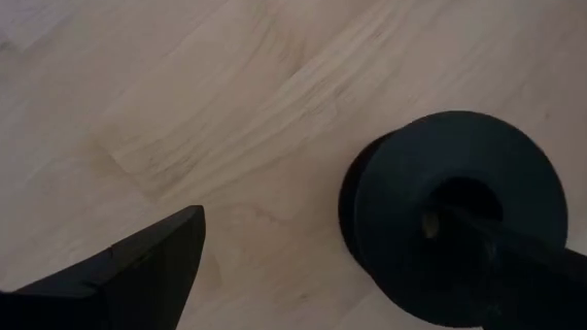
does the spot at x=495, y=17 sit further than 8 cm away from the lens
Yep
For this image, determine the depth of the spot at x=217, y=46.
14.5 cm
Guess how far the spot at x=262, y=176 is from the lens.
14.2 cm
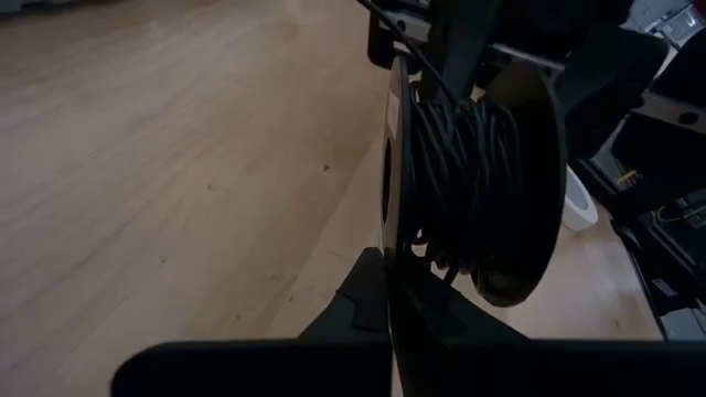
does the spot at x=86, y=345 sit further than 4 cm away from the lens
Yep
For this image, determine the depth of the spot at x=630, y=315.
36.8 cm
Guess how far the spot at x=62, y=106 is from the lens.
13.3 cm
